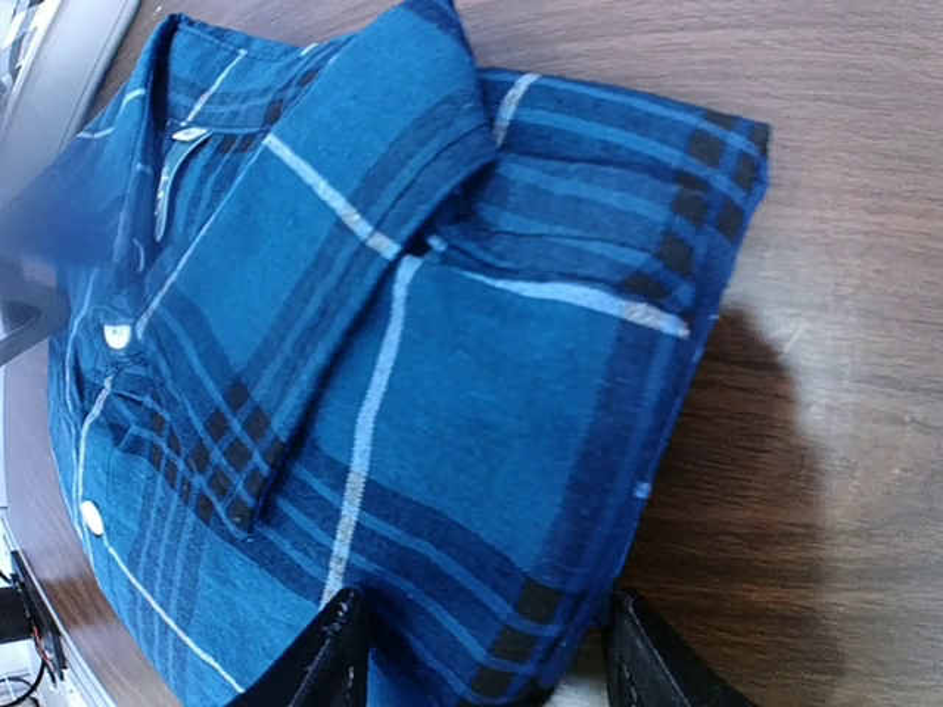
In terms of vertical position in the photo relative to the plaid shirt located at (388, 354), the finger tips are further down.
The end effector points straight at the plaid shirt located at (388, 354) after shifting 0.7 in to the left and 2.1 in up.
